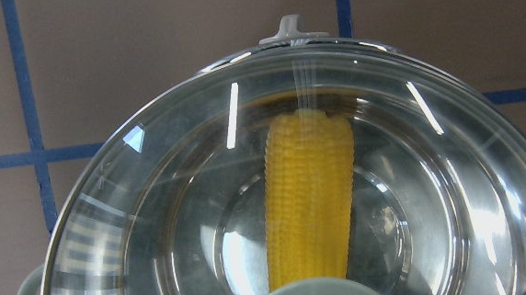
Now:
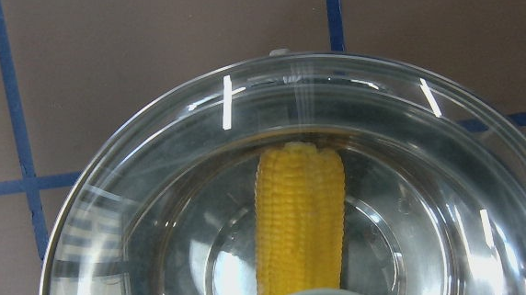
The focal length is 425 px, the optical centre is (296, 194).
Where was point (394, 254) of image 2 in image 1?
[399, 222]
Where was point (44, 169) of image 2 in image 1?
[52, 142]
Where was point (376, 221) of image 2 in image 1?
[382, 190]
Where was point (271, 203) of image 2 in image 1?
[282, 168]
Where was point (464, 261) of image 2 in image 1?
[469, 225]
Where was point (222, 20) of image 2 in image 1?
out of view
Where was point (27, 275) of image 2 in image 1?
[34, 247]
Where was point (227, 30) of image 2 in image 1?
[235, 3]
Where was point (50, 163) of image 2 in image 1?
[58, 135]
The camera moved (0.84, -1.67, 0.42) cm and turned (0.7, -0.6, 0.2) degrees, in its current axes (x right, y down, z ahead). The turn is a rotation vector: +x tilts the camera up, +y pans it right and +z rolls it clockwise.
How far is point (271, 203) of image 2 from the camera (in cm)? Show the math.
In image 1: (282, 168)
Lens distortion: small
Corrected for the turn = (282, 168) rotated by (-0.7, 0.6, -0.2) degrees = (286, 173)
Parallax in y = 173 - 203 = -30 px
Pixels from centre = 173 - 194 = -21 px
Depth = (focal length * move down - pixels from centre * move ahead) / parallax = (425 * (-1.67) - (-21) * 0.42) / (-30) = (-709.75 - (-8.82)) / (-30) = -700.93 / (-30) = 23.4 cm
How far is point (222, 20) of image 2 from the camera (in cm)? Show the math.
In image 1: out of view, so can't triangulate
Depth by eye ~ 30.4 cm
